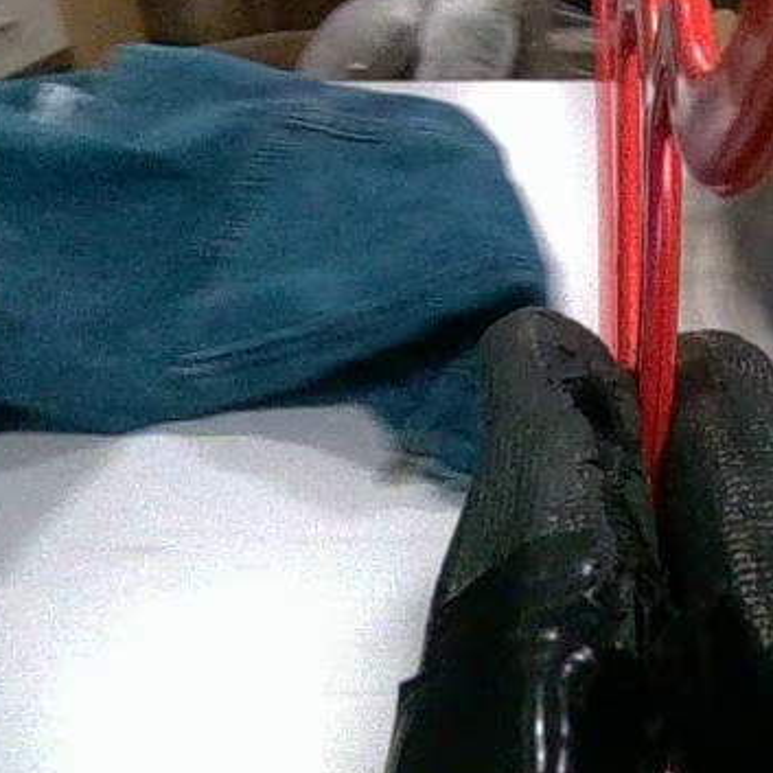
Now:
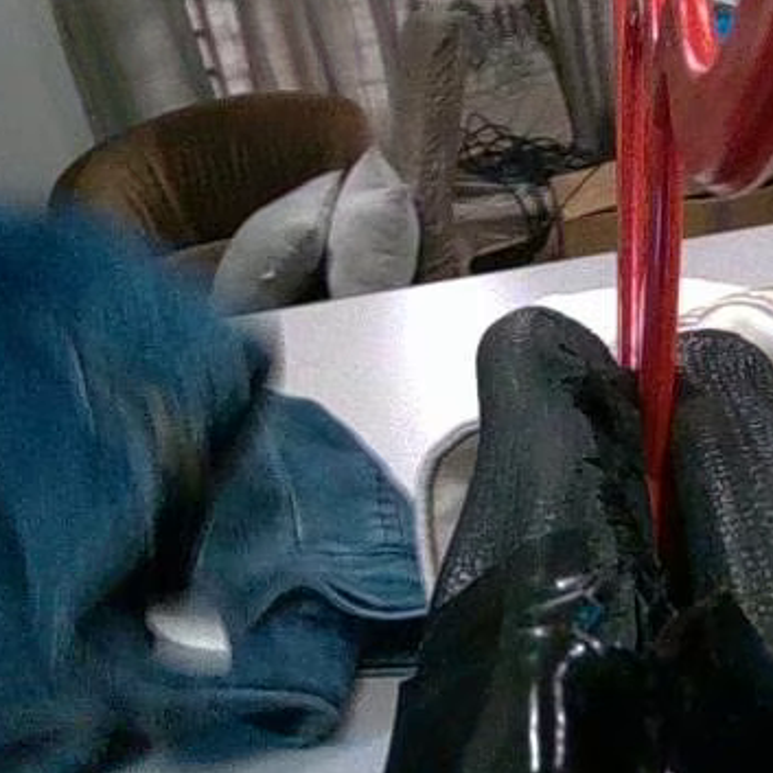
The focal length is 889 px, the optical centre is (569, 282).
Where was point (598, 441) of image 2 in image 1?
on the gripper
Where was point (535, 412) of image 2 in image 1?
on the gripper
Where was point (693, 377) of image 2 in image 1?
on the gripper
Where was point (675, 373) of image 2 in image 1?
on the gripper
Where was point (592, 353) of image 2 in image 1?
on the gripper
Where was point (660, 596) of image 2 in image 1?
on the gripper
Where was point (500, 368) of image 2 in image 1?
on the gripper
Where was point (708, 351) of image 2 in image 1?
on the gripper
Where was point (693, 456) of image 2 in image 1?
on the gripper
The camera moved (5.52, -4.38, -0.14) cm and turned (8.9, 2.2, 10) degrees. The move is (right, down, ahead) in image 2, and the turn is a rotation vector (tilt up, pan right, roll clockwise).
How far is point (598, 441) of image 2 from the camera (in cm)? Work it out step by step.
Match in image 1: it moves with the camera, so can't triangulate
Depth by eye ≈ 7.0 cm
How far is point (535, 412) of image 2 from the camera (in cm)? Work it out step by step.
Match in image 1: it moves with the camera, so can't triangulate
Depth by eye ≈ 7.3 cm
